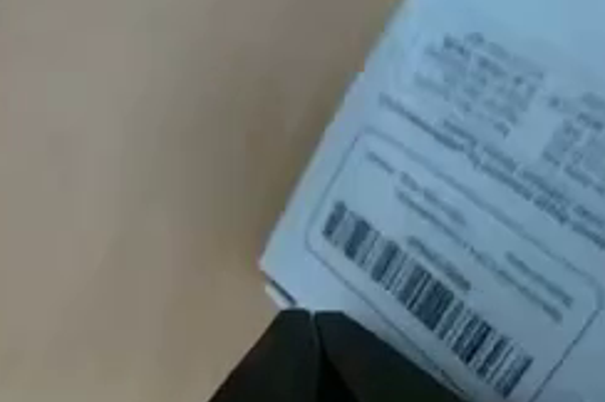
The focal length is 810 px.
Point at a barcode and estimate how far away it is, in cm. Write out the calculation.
Position in the image: (484, 348)
Opposite edges: (330, 214), (518, 379)
Size in the image = sqrt((518 - 330)**2 + (379 - 214)**2) = 250 px
True size ~ 3.2 cm
Distance = focal length * true size / size in the image = 810 * 3.2 / 250 = 10.4 cm
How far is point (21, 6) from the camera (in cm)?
13.0
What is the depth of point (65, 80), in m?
0.130
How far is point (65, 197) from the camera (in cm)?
13.1
